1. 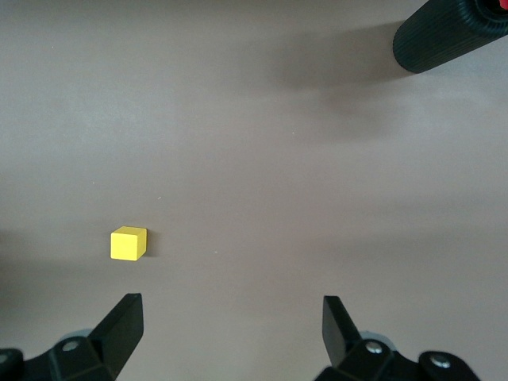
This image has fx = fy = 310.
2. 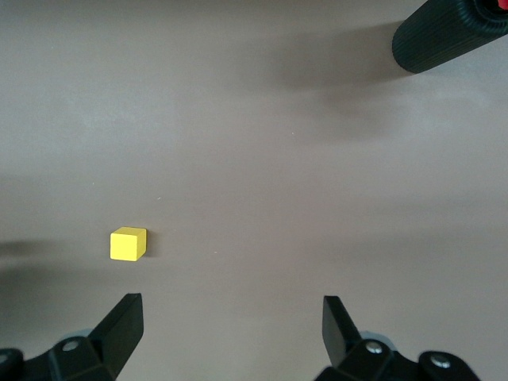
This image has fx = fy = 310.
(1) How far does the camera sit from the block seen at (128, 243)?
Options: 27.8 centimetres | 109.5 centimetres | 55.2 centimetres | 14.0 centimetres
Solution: 55.2 centimetres
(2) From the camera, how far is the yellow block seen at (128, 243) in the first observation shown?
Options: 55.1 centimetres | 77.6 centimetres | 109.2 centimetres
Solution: 55.1 centimetres
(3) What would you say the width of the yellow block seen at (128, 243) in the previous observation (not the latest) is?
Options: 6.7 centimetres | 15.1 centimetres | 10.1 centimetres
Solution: 6.7 centimetres
